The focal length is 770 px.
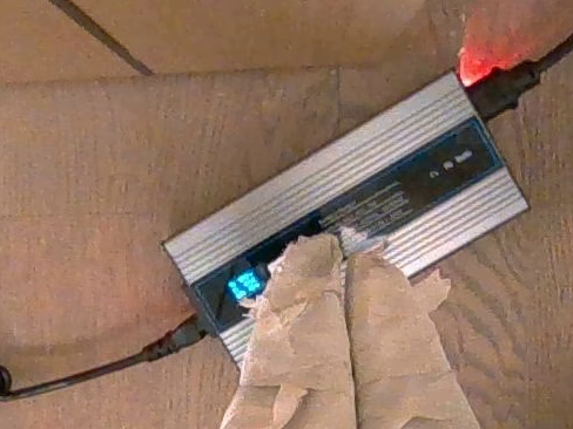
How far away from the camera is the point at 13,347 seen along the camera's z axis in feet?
1.805

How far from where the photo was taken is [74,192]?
0.547 m

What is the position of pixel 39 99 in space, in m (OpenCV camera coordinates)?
(-0.175, -0.081, 0.545)

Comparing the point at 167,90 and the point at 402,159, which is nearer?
the point at 402,159

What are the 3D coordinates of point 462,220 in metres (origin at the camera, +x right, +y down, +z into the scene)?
(0.112, 0.005, 0.497)

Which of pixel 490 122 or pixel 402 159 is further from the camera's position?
pixel 490 122

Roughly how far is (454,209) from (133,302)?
0.236 m

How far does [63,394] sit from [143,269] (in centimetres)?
11.3

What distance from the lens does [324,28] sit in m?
0.408

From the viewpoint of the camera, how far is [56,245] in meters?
0.548

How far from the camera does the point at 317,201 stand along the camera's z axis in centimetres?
49.6

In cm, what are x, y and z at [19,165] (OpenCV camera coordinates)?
(-19.1, -3.4, 54.7)

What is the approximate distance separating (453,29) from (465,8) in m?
0.016

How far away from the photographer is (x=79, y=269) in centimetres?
54.9

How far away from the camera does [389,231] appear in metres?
0.496

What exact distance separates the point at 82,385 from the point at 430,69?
33.7cm

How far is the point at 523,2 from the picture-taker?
0.544 metres

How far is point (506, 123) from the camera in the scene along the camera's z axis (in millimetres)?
547

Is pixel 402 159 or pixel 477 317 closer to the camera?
pixel 402 159

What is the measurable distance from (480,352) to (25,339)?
0.334 m

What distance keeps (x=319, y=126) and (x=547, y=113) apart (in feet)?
0.521
